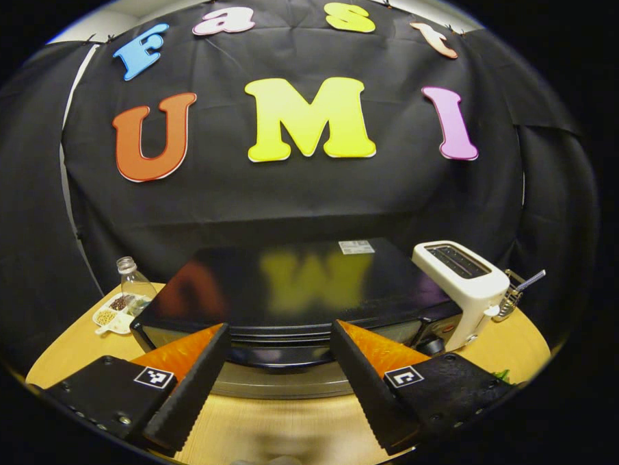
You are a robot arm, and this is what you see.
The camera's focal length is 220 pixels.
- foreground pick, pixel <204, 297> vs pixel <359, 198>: pixel <204, 297>
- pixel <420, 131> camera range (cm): 51.9
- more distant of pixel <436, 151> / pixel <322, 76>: pixel <436, 151>
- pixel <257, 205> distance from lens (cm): 52.7
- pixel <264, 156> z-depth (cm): 50.5
